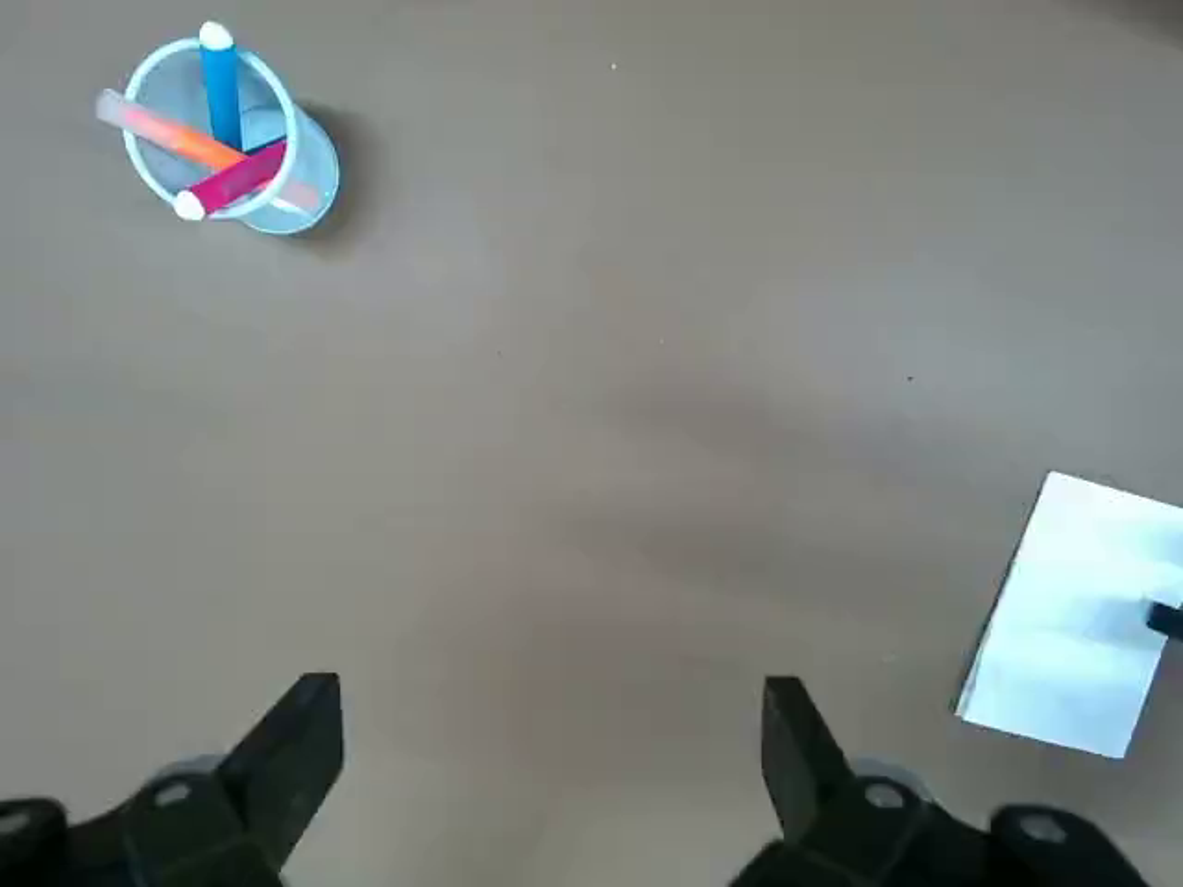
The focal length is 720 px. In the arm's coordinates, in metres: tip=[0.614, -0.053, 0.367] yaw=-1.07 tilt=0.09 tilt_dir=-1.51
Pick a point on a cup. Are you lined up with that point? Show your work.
Cup: at (311, 178)
Spot straight below the gripper: (551, 440)
Error right in the picture ≈ -0.141 m
Error up in the picture ≈ 0.169 m
Picture right, in the arm's axes = (cos(yaw), sin(yaw)) = (cos(-1.07), sin(-1.07)) = (0.480, -0.877)
Picture up, in the arm's axes = (-sin(yaw), cos(yaw)) = (0.877, 0.480)
Move = error right * picture right + error up * picture up = -0.141 * (0.480, -0.877) + 0.169 * (0.877, 0.480) = (0.081, 0.205) m
Target = tip + move = (0.614, -0.053) + (0.081, 0.205) = (0.695, 0.152) m
Length of the move = sqrt(0.081^2 + 0.205^2) = 0.220 m
Lined up (within 0.02 m)? 0.220 >= 0.02, so no
